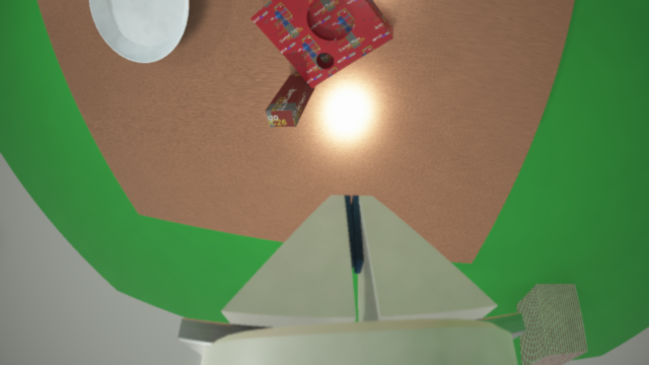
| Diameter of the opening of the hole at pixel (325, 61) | 22 millimeters |
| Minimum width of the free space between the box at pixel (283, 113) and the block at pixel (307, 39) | 6 millimeters |
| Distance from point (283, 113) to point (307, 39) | 92 millimeters |
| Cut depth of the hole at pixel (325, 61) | 19 millimeters |
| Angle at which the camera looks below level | 44 deg |
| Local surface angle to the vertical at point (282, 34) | 90 deg |
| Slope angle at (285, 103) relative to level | 90 deg |
